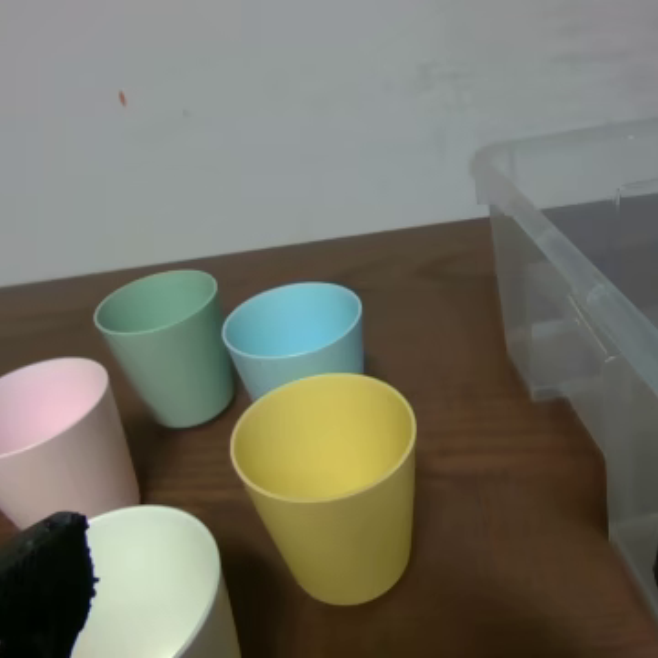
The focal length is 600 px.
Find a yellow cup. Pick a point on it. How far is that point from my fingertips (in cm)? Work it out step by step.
Where the fingertips would meet: at (356, 540), depth ≈ 9.5 cm
Yellow cup: at (324, 437), depth ≈ 28.4 cm
Forward = object depth − fingertip depth = 28.4 − 9.5 = 18.9 cm
Right of the fingertips ≈ -1.7 cm
Down from the fingertips ≈ 1.8 cm
Total distance = √(forward² + right² + down²) = √(18.9² + (-1.7)² + 1.8²) = 19.1 cm
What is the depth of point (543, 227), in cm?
25.3
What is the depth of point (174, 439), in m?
0.381
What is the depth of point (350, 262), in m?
0.561
